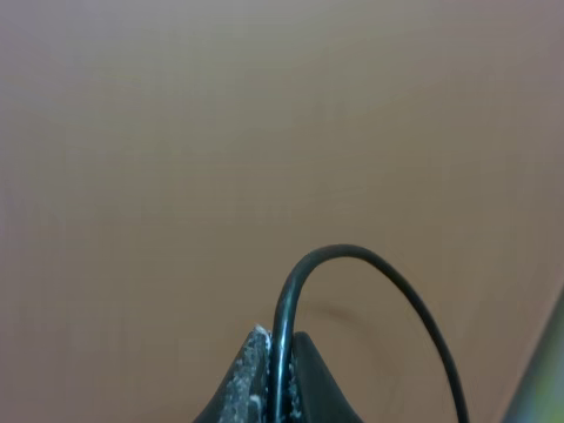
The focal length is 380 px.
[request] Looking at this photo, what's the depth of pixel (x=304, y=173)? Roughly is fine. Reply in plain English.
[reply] Maybe 20 centimeters.
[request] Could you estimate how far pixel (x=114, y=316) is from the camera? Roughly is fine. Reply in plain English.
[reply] Close to 19 centimeters.
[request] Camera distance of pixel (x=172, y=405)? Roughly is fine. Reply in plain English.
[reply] Estimated at 21 centimeters.
